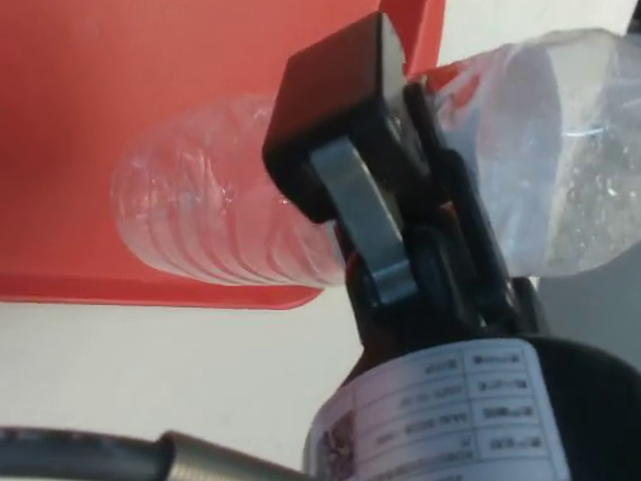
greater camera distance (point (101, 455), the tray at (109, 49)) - The tray at (109, 49)
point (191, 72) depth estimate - 38.8 centimeters
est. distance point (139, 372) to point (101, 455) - 33.6 centimeters
